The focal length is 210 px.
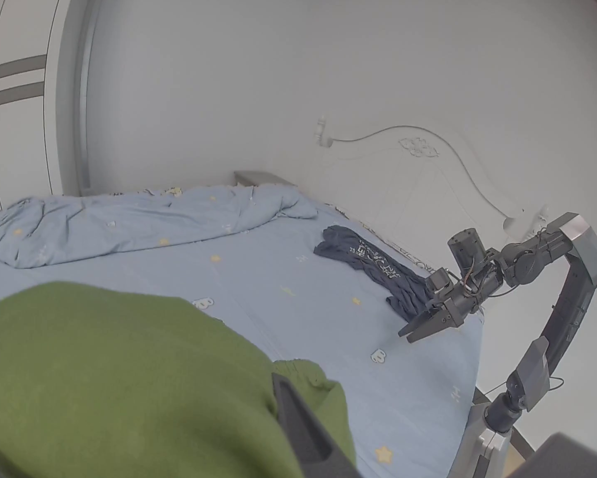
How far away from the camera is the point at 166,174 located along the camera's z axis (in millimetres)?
1414

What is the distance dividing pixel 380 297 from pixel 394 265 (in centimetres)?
26.3

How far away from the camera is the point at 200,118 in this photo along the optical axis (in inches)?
53.76

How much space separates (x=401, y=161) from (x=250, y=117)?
1.179 metres

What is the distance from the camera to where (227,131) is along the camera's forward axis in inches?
61.35

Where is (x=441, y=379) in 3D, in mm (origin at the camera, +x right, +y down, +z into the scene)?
(397, 348, 447)

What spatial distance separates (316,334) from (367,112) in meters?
1.354

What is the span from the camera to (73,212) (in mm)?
456

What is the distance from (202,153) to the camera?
151.5cm

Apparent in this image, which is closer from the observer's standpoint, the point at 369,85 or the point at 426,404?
the point at 426,404

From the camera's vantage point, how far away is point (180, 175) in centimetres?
148.8

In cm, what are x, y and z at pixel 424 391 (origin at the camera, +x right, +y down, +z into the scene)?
(31.7, 34.3, 40.2)

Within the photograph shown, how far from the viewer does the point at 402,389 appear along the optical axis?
392 millimetres

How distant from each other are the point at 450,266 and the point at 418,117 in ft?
2.621

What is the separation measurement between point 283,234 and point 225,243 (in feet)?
0.833

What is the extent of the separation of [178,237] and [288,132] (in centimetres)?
155.0

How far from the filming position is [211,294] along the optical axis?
456 millimetres

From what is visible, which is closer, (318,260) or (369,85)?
(318,260)

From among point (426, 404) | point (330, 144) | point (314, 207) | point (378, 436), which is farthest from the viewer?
point (330, 144)

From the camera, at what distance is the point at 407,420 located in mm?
326

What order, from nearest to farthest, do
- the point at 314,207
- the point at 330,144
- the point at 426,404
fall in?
the point at 426,404
the point at 314,207
the point at 330,144

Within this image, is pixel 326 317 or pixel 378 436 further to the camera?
pixel 326 317

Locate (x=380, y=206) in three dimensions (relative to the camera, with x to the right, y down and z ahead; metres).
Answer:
(0.506, -0.206, 1.309)
